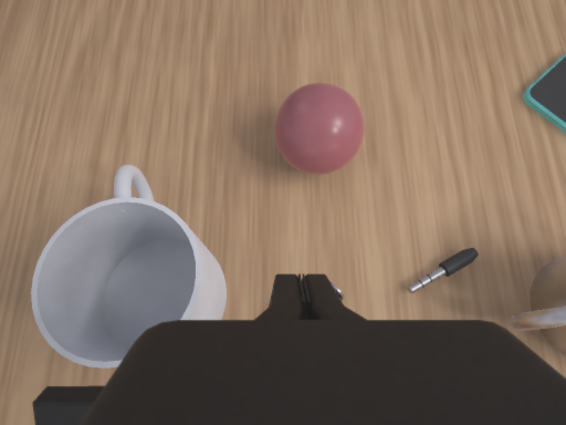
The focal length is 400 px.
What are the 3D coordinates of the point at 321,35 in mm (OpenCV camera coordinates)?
(35, -163, 366)

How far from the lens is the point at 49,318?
0.704ft

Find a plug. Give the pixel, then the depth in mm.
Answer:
[446,268], 282 mm

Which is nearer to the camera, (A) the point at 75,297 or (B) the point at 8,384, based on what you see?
(A) the point at 75,297

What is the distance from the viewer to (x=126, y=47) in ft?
1.21

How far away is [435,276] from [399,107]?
5.75 inches

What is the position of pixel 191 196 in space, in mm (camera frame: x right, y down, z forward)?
(-73, -13, 317)

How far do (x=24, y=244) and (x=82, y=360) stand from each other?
0.15 metres

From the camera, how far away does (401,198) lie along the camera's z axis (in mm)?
312

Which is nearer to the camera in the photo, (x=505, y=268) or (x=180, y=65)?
(x=505, y=268)

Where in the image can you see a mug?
[122,276]

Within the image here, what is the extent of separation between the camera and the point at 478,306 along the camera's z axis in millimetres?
283

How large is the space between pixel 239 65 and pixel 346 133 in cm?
14.5

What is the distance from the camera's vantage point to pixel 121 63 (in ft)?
1.19

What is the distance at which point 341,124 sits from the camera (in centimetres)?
26.5

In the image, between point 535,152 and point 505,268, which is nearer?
point 505,268

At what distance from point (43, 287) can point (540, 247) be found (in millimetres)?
333

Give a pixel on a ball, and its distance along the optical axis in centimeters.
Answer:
[318,128], 26.3 centimeters

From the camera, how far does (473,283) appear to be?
0.946ft

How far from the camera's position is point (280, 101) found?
1.129 ft
